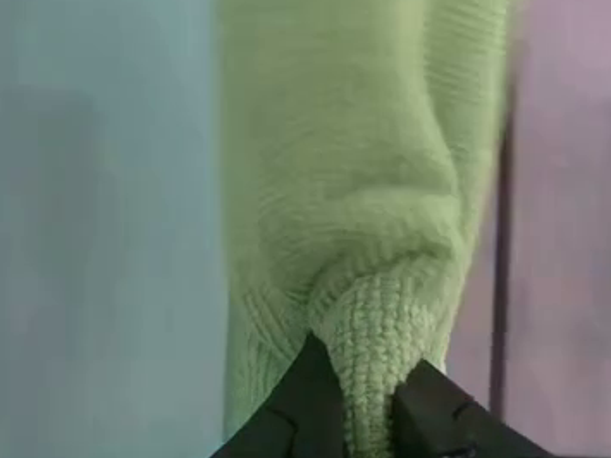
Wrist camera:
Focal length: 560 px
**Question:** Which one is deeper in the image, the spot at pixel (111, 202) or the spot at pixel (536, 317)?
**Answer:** The spot at pixel (536, 317).

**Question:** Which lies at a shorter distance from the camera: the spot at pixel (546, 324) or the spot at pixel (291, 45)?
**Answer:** The spot at pixel (291, 45).

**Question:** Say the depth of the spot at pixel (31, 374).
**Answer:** 149 millimetres.

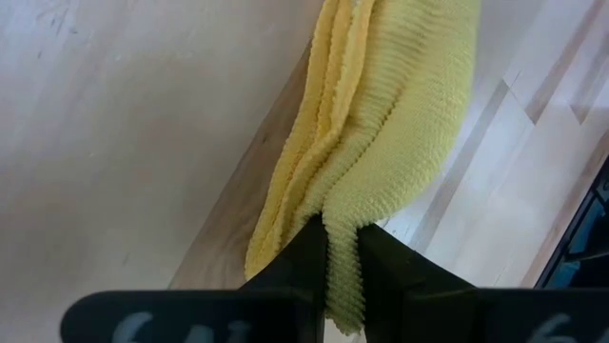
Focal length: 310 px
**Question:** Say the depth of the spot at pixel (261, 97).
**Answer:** 95 millimetres.

